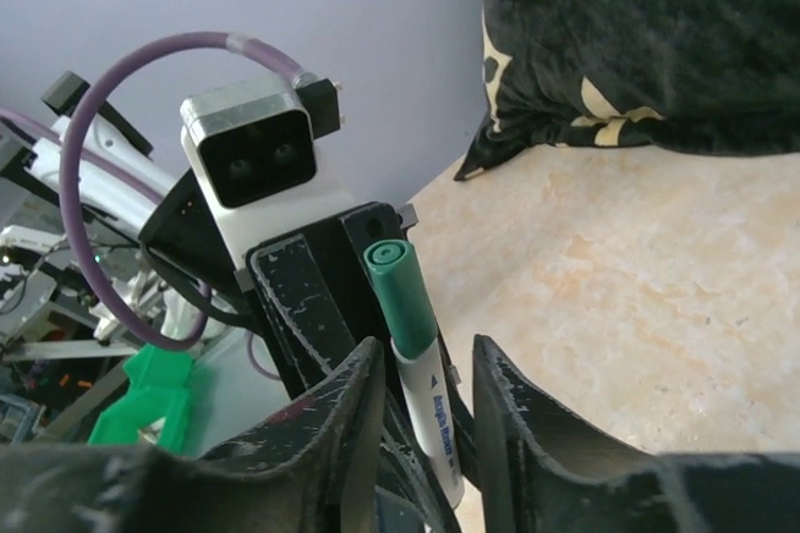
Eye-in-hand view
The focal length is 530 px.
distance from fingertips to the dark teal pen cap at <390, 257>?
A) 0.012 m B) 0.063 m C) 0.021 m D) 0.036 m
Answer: D)
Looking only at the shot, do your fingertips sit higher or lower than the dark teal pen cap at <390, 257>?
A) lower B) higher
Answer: A)
